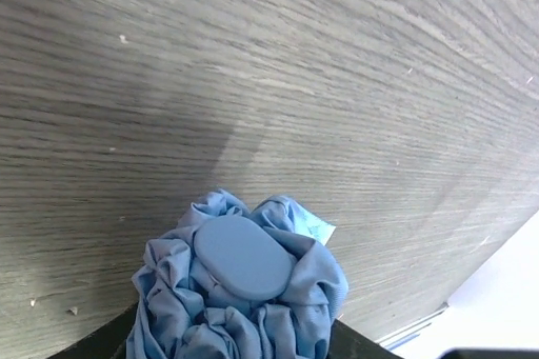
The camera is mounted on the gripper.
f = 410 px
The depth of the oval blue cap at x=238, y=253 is 4 inches.
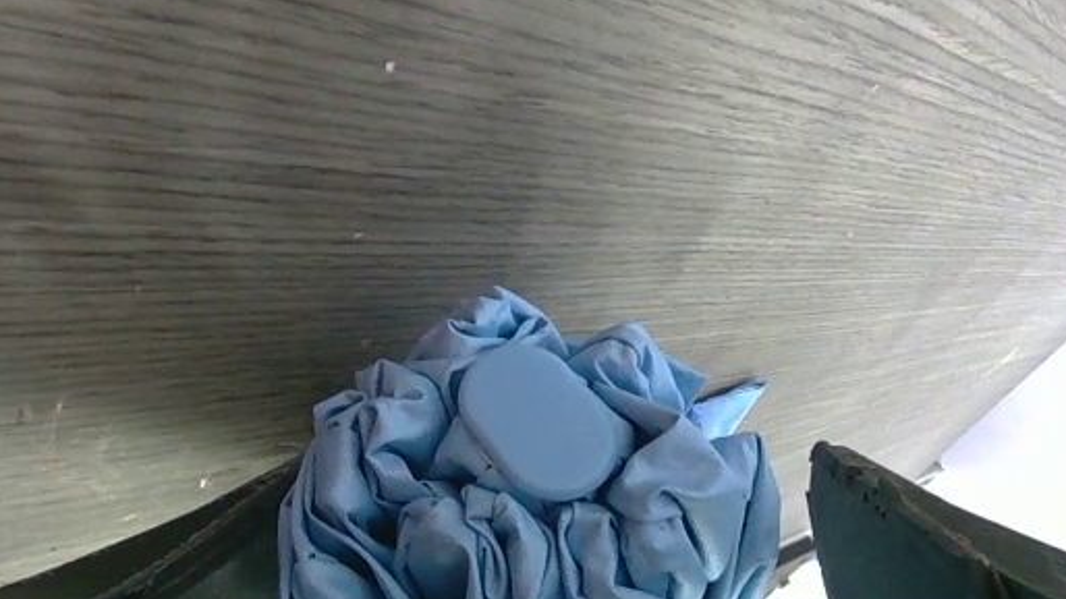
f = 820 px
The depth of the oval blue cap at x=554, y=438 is 4 inches.
